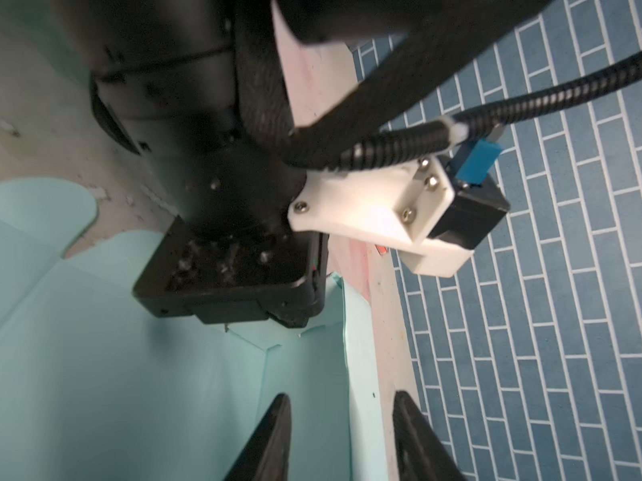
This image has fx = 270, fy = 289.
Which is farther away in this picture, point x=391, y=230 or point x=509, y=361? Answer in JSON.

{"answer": "point x=509, y=361"}

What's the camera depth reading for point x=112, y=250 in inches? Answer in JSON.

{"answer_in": 6.8}

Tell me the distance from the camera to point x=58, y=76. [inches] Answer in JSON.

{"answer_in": 6.7}

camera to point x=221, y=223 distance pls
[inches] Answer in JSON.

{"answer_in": 4.0}

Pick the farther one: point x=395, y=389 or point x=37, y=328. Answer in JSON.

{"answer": "point x=395, y=389"}

